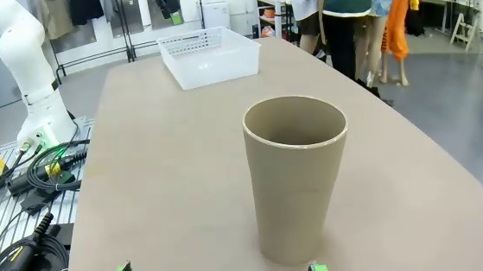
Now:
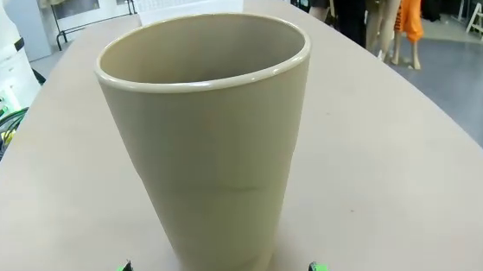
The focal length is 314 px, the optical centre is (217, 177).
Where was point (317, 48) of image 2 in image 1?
[322, 88]
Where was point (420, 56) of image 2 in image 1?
[407, 73]
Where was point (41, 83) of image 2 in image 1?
[73, 120]
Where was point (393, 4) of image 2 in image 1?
[379, 27]
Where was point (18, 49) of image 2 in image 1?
[55, 89]
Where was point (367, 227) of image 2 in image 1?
[374, 217]
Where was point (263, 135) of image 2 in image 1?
[330, 164]
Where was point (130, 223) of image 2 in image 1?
[216, 227]
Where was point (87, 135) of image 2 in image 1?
[158, 167]
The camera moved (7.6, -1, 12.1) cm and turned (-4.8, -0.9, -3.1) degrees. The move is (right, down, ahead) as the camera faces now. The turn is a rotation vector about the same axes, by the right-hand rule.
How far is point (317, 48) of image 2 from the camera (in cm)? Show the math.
Same point in image 1: (322, 88)
Lens distortion: too large to triangulate
Depth by eye: about 50.0 cm
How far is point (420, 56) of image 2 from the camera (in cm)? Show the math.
Same point in image 1: (407, 73)
Lens distortion: too large to triangulate
Depth by eye: about 248.0 cm
